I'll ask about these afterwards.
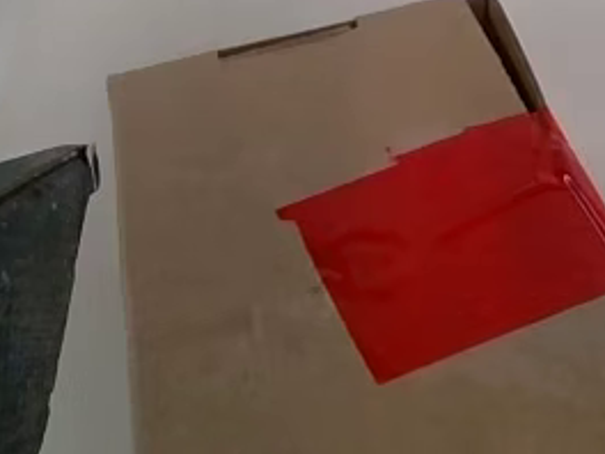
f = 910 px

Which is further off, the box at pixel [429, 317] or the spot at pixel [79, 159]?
That's the box at pixel [429, 317].
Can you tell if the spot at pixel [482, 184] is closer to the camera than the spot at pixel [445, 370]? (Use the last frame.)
Nope
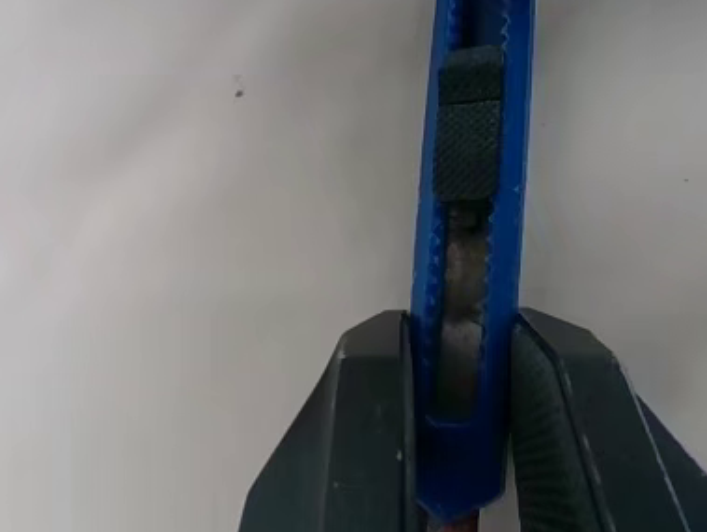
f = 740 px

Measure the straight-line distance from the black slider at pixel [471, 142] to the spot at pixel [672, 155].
About 2.8 centimetres apart.
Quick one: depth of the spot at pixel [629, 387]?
Approximately 7.8 centimetres.
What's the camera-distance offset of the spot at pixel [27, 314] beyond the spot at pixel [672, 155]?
Close to 3.2 centimetres.
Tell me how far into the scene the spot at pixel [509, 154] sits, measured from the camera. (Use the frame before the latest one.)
Its depth is about 17.8 centimetres.
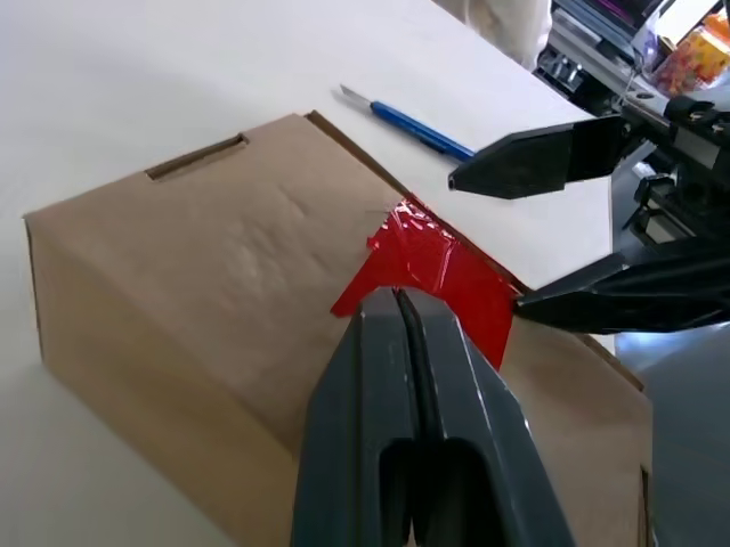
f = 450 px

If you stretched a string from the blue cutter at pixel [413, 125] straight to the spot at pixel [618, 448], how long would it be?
~22.9 centimetres
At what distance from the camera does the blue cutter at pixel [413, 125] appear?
29.3 centimetres, roughly.
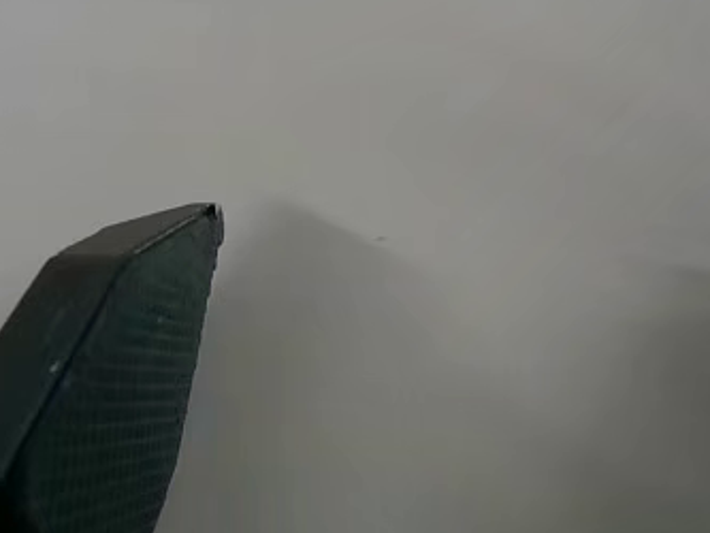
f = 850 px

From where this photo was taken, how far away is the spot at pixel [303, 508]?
Roughly 8.5 centimetres.
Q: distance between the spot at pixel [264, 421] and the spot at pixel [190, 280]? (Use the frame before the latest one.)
The distance is about 3.3 centimetres.
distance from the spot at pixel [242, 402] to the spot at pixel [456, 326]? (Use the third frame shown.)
Close to 4.1 centimetres.
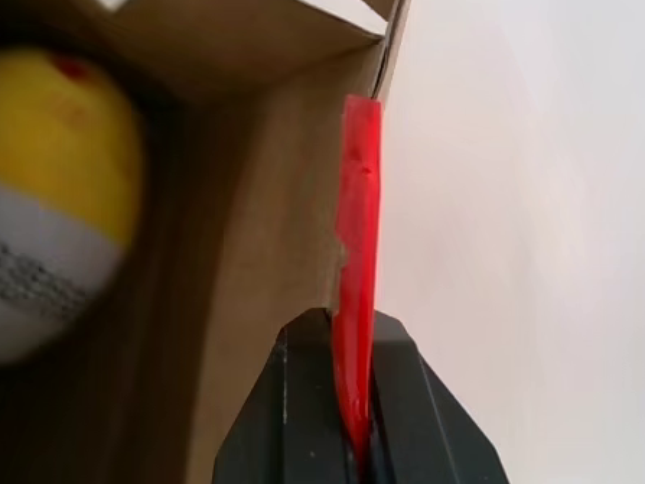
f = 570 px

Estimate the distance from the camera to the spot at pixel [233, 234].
It's 13.5 centimetres away.
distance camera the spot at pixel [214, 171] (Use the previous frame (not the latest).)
Approximately 11.5 centimetres.
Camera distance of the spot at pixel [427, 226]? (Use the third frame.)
It's roughly 14.0 centimetres from the lens.
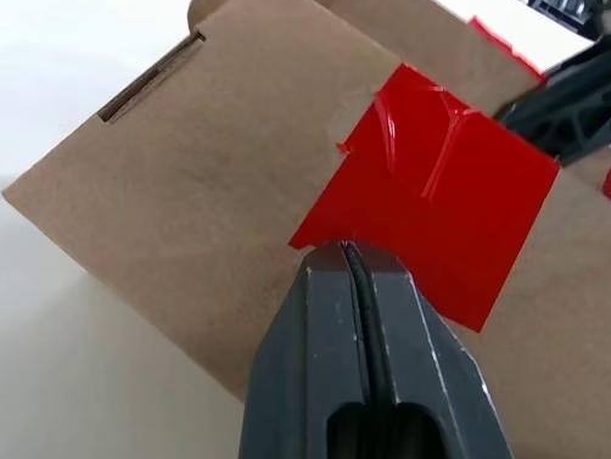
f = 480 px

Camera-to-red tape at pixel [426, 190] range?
I'd estimate 11.0 centimetres.
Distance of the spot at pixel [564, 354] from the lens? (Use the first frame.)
Its depth is about 14.4 centimetres.
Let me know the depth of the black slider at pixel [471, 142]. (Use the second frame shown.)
Approximately 10.2 centimetres.
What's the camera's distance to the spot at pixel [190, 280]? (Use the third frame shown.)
It's about 9.1 centimetres away.
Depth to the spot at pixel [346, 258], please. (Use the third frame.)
The camera is 11.8 centimetres from the spot at pixel [346, 258].
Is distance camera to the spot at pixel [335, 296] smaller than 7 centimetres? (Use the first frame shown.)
Nope
